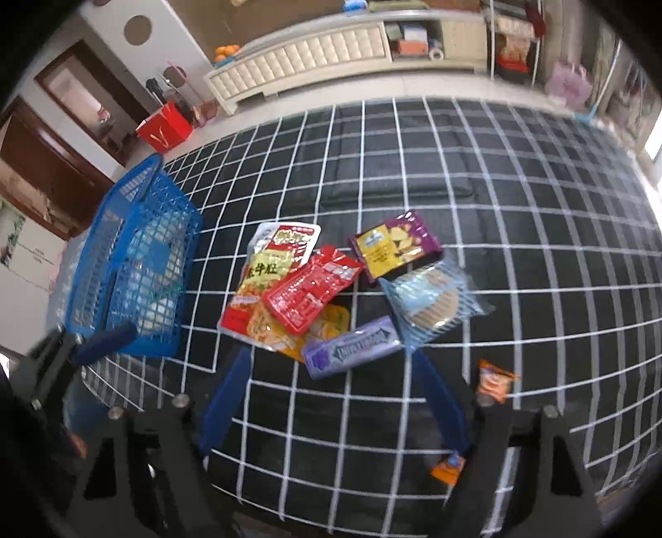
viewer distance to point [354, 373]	8.3 inches
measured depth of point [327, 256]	10.0 inches
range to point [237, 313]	9.8 inches
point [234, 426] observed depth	8.6 inches
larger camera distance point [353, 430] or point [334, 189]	Point [334, 189]
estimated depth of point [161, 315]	9.9 inches
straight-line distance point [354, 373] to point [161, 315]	9.1 inches
